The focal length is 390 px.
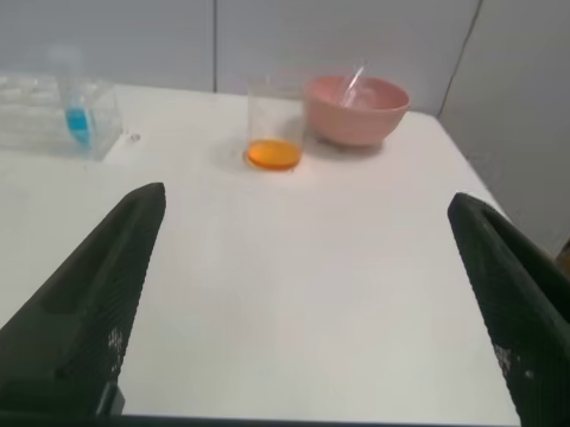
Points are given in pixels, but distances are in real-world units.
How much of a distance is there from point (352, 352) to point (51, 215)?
0.310m

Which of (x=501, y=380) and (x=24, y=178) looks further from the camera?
(x=24, y=178)

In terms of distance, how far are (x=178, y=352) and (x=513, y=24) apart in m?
0.661

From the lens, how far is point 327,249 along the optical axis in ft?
1.218

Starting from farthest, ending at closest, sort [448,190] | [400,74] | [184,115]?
[400,74] > [184,115] > [448,190]

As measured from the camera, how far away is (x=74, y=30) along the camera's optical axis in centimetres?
60.4

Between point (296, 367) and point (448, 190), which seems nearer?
point (296, 367)

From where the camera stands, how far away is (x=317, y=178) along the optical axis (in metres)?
0.475

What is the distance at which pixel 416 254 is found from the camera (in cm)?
38.0

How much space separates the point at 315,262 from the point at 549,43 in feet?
1.831

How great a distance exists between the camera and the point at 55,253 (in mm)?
334

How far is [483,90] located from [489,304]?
672 millimetres

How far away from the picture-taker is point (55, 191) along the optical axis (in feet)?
1.324

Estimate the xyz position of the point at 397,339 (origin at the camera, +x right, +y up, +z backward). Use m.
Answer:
(0.086, -0.097, -0.297)

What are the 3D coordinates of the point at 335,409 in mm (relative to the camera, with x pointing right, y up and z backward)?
(33, -127, -248)

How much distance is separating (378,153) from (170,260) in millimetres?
333

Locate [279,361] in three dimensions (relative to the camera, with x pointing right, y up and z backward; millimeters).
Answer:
(-4, -105, -272)

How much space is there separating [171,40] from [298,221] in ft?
1.329

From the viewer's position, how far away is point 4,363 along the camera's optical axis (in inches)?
2.47

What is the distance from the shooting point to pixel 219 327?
0.289m

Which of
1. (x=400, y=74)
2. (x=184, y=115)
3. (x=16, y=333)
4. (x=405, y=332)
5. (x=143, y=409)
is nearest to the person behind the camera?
(x=16, y=333)

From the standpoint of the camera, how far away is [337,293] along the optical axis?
32.9cm

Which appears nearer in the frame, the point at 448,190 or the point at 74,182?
the point at 74,182
